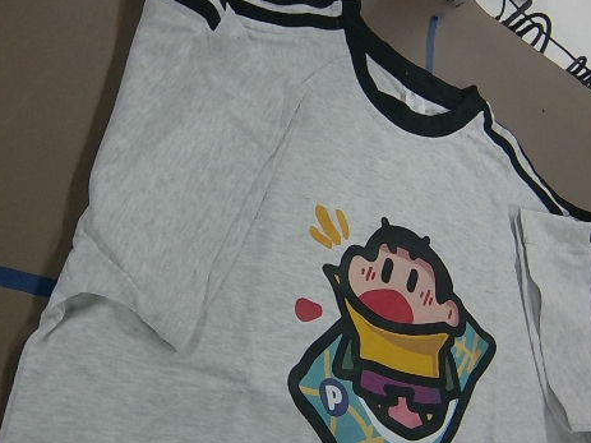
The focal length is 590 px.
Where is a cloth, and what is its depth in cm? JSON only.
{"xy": [286, 172], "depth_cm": 42.5}
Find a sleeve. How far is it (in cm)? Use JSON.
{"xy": [559, 245], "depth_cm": 59.3}
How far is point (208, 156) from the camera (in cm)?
39.0
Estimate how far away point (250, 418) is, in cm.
36.2
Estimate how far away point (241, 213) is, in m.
0.39
